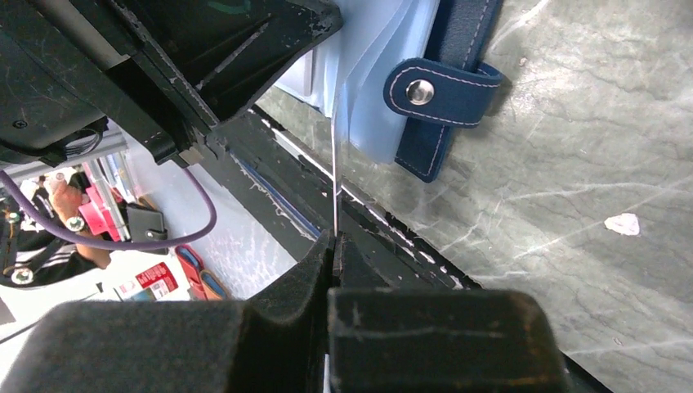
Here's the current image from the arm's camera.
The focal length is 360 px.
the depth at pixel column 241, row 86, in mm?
161 millimeters.
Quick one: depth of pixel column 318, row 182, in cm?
25.6 centimeters.
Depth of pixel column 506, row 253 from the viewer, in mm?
167 millimeters.
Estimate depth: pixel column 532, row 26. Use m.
0.122 meters.
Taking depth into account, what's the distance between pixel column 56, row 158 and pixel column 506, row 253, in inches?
7.9 inches.
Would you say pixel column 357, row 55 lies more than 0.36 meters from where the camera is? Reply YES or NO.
NO.
